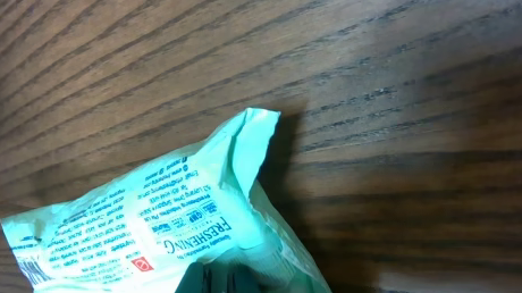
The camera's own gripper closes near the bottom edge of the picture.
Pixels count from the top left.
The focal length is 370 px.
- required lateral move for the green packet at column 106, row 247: left
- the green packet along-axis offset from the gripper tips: 1 cm
